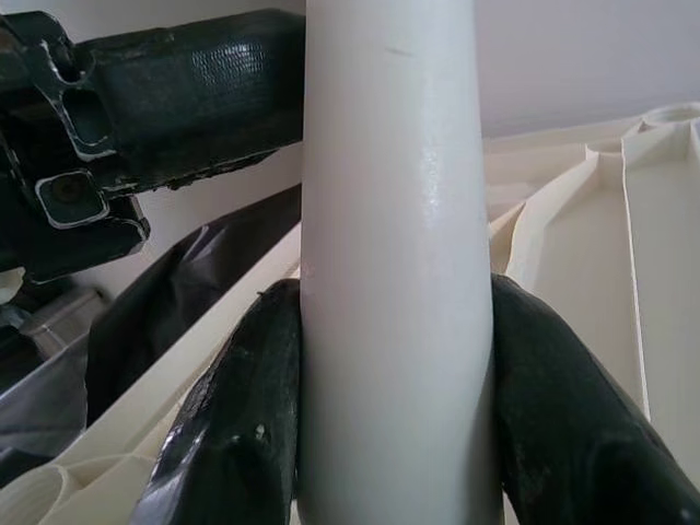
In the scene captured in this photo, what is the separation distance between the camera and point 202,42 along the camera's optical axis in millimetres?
81

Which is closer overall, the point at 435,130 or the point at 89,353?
the point at 435,130

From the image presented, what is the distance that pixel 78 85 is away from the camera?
2.87 inches

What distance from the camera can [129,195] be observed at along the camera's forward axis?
8.4 centimetres

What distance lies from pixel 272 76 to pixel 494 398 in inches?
2.79

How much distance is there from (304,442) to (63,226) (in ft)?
0.18

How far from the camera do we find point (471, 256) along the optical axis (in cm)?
7.1

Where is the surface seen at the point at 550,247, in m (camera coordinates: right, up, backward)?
(0.136, 0.006, -0.299)

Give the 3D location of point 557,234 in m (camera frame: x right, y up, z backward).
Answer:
(0.147, 0.016, -0.312)

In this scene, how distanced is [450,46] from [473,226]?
0.100 ft

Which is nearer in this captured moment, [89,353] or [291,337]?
[291,337]

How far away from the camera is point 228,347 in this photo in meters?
0.07

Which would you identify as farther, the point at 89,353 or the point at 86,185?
the point at 89,353

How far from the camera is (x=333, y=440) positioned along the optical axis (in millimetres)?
68

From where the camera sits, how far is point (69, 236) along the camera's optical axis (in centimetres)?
8.0

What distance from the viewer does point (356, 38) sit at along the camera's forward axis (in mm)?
72

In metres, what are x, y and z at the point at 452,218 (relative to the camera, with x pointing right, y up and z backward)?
(0.016, 0.006, -0.070)

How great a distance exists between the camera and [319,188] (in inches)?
2.95

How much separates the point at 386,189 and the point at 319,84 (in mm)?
23

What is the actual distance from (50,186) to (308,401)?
2.23 inches
